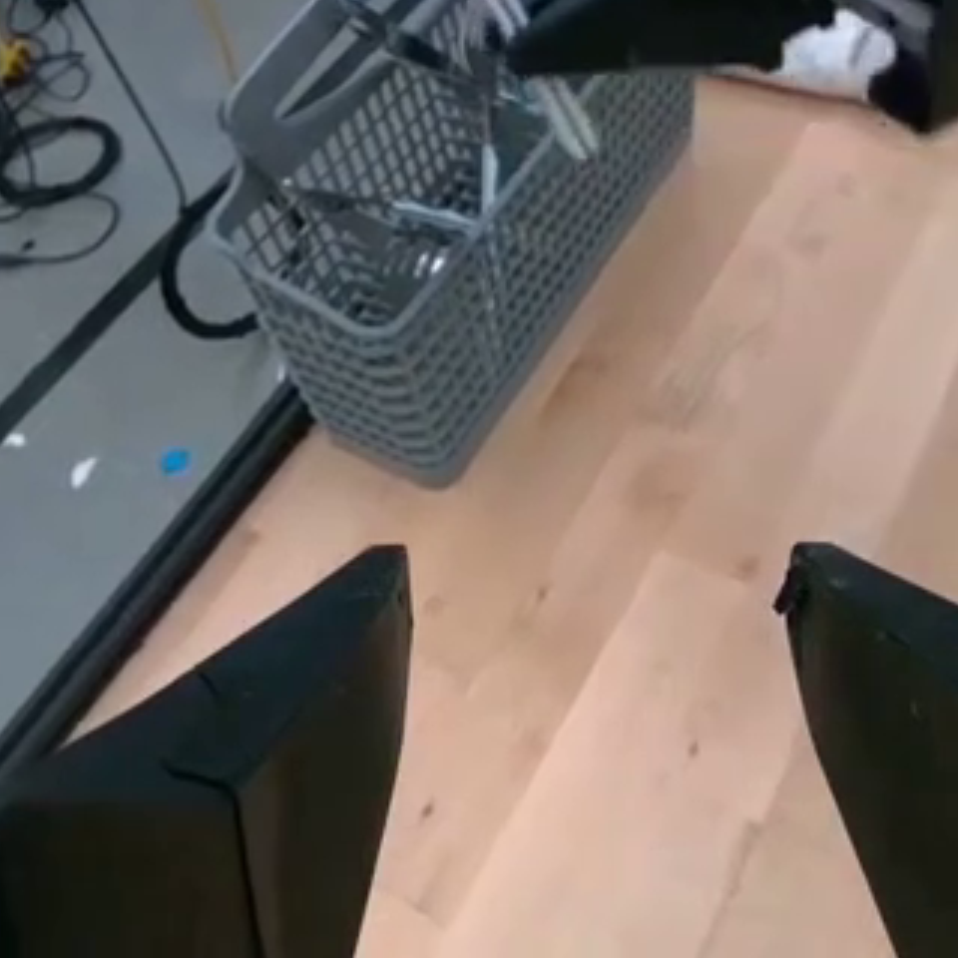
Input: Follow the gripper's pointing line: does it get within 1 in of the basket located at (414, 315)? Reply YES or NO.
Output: NO.
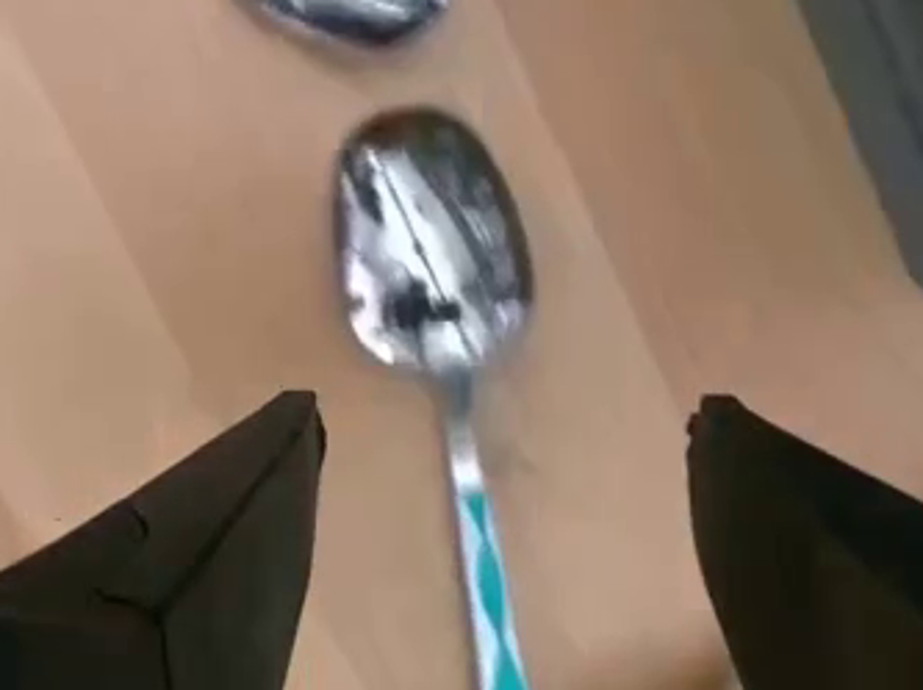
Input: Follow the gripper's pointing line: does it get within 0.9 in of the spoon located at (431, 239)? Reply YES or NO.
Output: YES.
